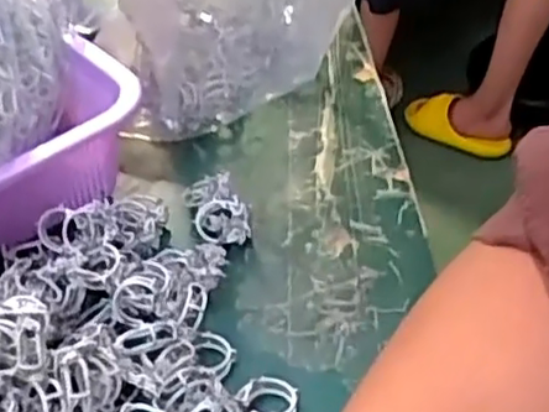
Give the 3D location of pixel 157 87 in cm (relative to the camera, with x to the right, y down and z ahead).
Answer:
(-7.3, -7.4, 49.1)

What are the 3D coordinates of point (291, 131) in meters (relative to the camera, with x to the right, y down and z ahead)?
(0.010, -0.048, 0.512)

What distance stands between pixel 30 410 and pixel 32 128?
15.7cm

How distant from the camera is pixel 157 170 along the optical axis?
49.3 cm

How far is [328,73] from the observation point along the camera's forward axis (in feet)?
1.815

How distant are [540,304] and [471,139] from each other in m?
1.422

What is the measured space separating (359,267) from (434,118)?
1.411m

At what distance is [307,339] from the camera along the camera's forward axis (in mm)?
388

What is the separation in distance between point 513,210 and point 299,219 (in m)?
0.145

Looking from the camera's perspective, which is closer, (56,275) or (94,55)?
(56,275)

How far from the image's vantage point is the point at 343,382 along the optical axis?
0.368 meters

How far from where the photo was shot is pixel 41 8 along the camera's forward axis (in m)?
0.455

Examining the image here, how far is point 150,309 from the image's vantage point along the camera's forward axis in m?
0.384

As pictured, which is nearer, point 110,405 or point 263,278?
point 110,405

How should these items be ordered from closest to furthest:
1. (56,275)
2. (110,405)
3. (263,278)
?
(110,405) → (56,275) → (263,278)

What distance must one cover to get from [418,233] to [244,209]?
0.096 meters

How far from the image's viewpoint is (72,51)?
466 mm

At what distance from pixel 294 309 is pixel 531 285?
4.96 inches

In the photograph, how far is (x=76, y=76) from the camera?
0.465 metres

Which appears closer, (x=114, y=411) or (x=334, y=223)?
(x=114, y=411)

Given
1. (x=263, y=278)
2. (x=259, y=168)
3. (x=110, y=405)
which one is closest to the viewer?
(x=110, y=405)

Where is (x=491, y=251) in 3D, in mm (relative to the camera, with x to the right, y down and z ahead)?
(89, 19, 332)

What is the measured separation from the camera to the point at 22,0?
0.444 meters
